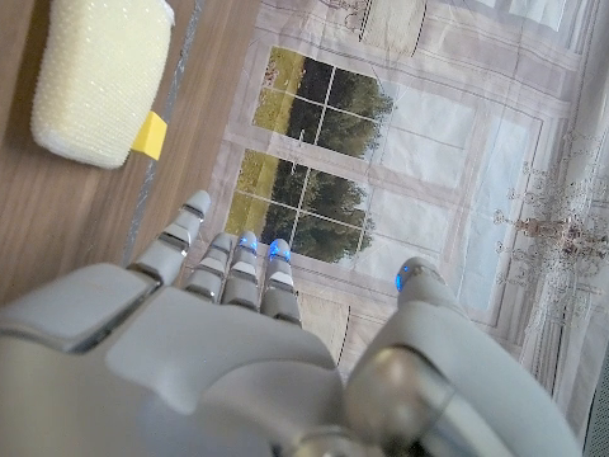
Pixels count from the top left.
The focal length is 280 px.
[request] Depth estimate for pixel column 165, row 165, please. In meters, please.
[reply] Around 0.273 meters.
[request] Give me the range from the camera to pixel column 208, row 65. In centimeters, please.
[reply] Around 32.9 centimeters.
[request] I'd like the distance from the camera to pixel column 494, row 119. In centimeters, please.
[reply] Around 60.2 centimeters.
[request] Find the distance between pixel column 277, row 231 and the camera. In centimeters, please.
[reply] Around 52.6 centimeters.
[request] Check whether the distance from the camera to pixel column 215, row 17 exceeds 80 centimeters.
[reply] No.
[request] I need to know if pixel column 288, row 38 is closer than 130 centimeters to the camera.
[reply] Yes.
